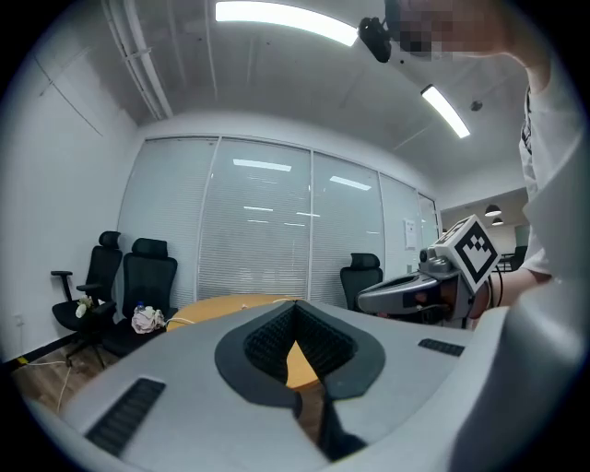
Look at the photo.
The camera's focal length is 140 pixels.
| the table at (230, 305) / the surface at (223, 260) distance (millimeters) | 459 |
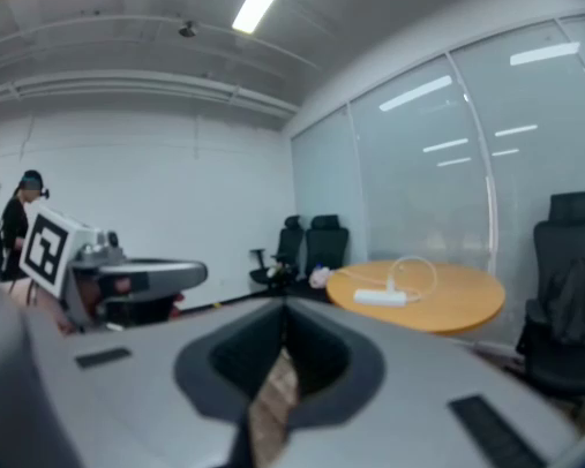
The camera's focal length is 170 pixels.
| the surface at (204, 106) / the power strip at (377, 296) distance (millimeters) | 2816 |
